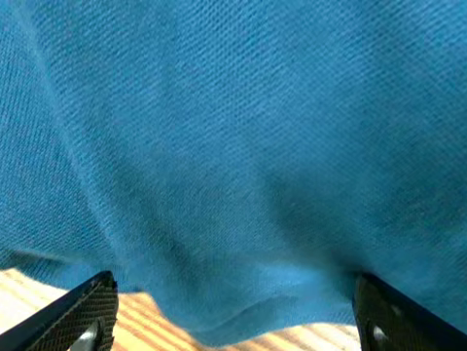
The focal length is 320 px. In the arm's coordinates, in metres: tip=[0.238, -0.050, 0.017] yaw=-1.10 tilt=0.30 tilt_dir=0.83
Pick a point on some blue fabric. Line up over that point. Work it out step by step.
Blue fabric: at (238, 151)
Spot straight below the gripper: (237, 278)
Offset right in the image: about 0.003 m
Offset up in the image: about 0.042 m
Image right, in the arm's axes = (cos(yaw), sin(yaw)) = (cos(-1.10), sin(-1.10)) = (0.454, -0.891)
Image up, in the arm's axes = (-sin(yaw), cos(yaw)) = (0.891, 0.454)
Move = offset right * image right + offset up * image up = 0.003 * (0.454, -0.891) + 0.042 * (0.891, 0.454) = (0.039, 0.016) m
New position = tip + move = (0.238, -0.050) + (0.039, 0.016) = (0.277, -0.034) m
Distance to move = sqrt(0.039^2 + 0.016^2) = 0.042 m
Lined up to begin with (within 0.02 m)? 0.042 >= 0.02, so no
